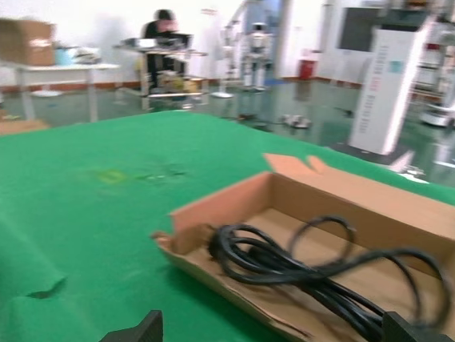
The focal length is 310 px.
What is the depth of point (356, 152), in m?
2.366
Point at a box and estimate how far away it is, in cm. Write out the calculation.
Position in the image: (24, 42)
Opposite edges: (23, 20), (23, 63)
Apparent size = 63 - 20 = 43 px
Real size ≈ 29.0 cm
Depth = focal length · real size / apparent size = 310 · 29.0 / 43 = 209.1 cm
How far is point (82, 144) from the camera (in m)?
0.613
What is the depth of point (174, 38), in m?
4.512
